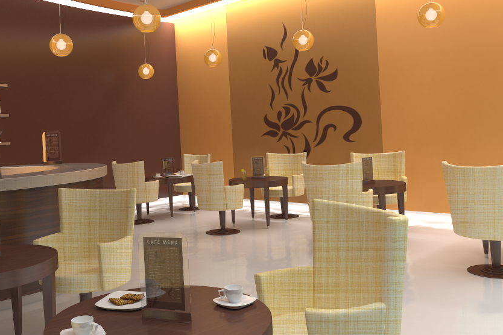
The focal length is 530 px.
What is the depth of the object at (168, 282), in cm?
205.8
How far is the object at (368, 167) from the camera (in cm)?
655.1
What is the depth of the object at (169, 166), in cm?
933.9
